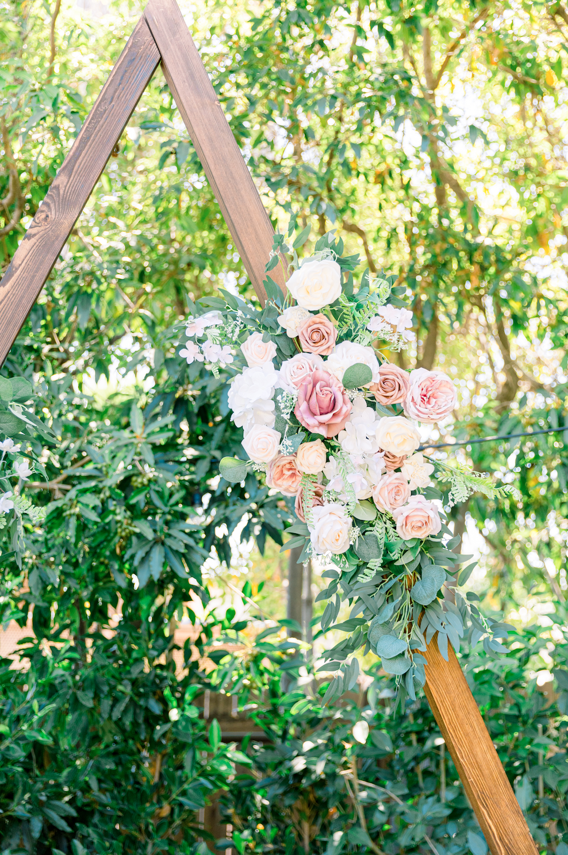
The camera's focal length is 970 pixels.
If I'm looking through this camera, how far away is the mauve rose near column 322, row 404? -> ~1.45 meters
How much distance lies between the floral arrangement near column 347, row 452 and the white rose near column 330, row 528, point to point? -> ~0.12 meters
Need depth of the white rose near column 330, row 528 from the camera. -> ~1.45 meters
From the camera, how far is the cream rose near column 352, row 358? -> ~1.50 meters
what is distance of the floral arrangement near column 347, row 452 to the camera -> ~1.49 meters
